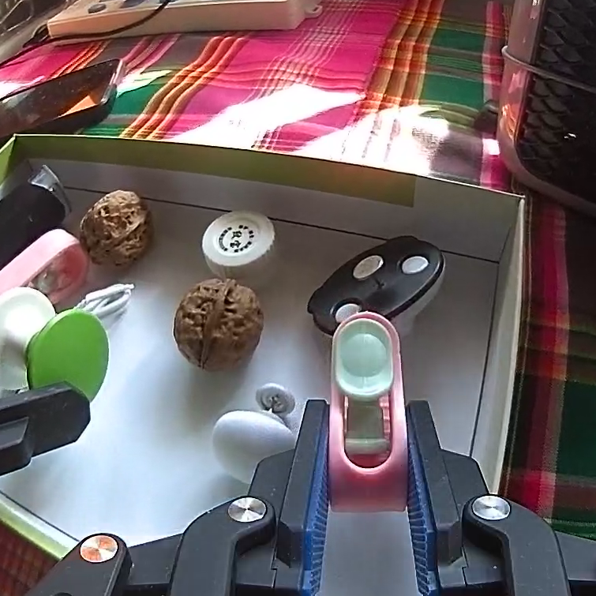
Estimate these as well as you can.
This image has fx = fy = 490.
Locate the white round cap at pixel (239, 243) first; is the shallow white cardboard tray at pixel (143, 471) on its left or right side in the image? Left
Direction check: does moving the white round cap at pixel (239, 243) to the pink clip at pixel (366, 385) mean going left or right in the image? Right
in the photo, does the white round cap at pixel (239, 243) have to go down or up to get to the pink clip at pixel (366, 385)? Down
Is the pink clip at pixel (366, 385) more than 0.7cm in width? Yep
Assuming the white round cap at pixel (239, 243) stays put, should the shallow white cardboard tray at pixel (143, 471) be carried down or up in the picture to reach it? Up
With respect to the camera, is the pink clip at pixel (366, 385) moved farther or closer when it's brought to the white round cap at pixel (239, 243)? Farther
